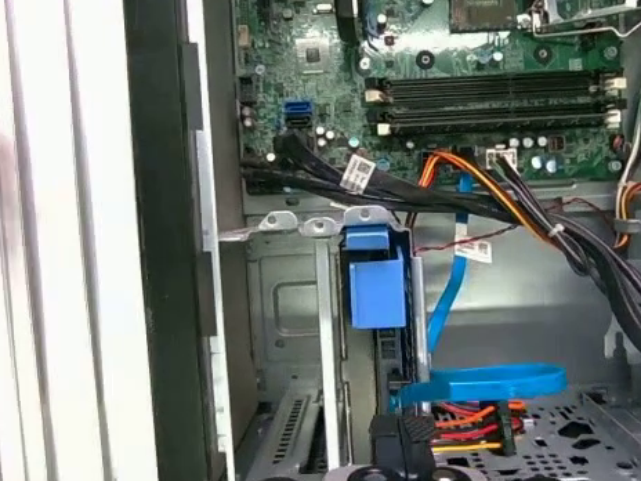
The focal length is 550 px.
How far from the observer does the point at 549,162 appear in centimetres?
33.2

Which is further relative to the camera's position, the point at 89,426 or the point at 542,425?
the point at 89,426

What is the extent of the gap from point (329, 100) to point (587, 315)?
22.6 centimetres

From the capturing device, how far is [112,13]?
378 mm

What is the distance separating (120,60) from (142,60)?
0.668 ft

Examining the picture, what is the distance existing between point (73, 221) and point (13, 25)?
140 millimetres

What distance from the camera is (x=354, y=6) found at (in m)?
0.278

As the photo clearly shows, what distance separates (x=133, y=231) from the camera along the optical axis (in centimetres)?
38.6

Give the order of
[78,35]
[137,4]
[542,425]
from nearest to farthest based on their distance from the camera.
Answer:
1. [137,4]
2. [542,425]
3. [78,35]

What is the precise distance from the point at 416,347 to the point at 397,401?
0.93 inches

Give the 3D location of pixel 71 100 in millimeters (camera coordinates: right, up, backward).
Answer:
(-170, 96, -385)

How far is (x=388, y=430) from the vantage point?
0.153 m

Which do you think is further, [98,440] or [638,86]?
[98,440]

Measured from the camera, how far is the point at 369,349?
0.219 m

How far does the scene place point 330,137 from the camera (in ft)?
1.126

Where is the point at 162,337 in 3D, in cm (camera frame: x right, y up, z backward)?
(-5.7, -3.5, -20.4)

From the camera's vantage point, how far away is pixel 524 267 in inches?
14.29

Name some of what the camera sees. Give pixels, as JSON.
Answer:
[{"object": "flat blue cable", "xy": [486, 383]}]
